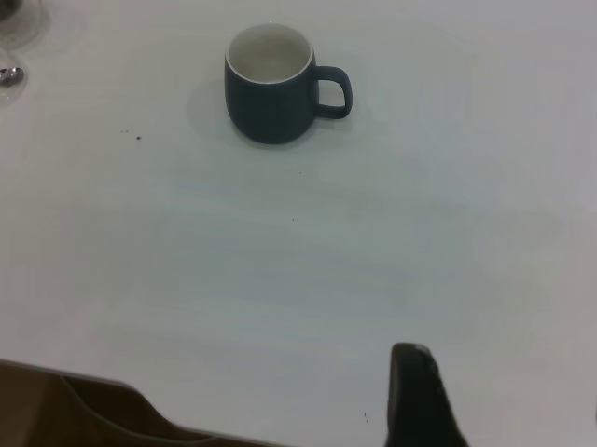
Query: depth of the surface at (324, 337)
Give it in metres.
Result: 0.49 metres
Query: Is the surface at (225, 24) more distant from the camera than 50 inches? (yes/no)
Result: No
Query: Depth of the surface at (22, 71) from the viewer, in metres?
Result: 0.64 metres
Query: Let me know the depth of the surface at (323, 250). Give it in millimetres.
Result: 525 millimetres
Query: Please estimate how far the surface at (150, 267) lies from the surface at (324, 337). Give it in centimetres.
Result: 17 centimetres
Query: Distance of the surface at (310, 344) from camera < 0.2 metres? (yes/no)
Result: No
